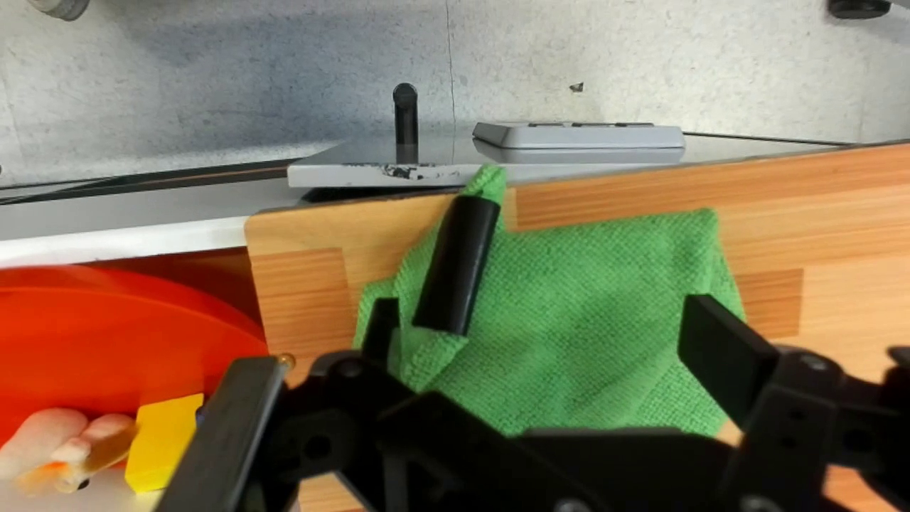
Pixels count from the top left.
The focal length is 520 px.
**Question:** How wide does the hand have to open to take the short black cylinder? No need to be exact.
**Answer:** around 2cm

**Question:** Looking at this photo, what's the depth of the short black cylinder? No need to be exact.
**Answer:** around 19cm

